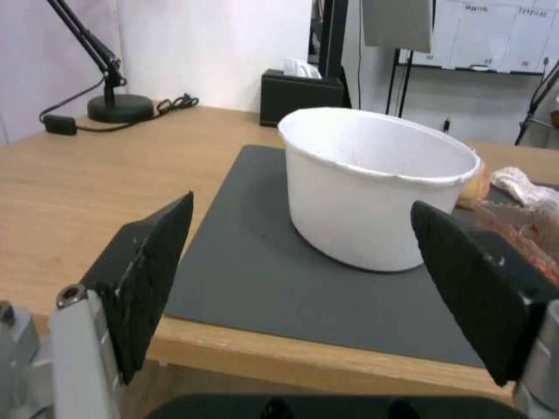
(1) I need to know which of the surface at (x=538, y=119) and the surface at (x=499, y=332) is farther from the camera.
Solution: surface at (x=538, y=119)
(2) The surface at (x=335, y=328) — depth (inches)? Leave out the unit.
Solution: 10.2
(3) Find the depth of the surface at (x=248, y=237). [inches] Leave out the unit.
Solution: 13.9
